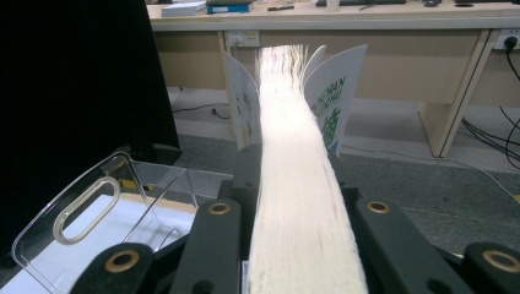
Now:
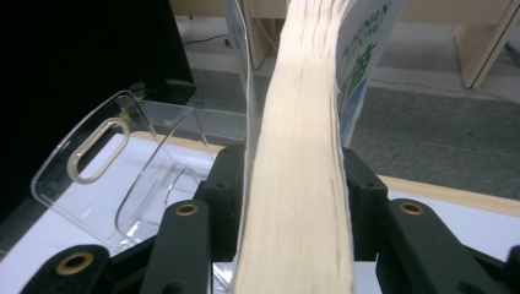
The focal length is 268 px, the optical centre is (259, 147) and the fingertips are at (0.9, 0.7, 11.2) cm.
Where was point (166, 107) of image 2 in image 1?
[158, 168]
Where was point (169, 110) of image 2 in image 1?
[161, 172]
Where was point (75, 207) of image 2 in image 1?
[48, 272]
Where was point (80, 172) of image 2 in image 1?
[63, 232]
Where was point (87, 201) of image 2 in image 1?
[61, 266]
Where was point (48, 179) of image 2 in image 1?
[29, 240]
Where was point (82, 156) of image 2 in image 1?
[69, 215]
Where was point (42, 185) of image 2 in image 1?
[22, 245]
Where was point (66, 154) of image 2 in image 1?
[53, 214]
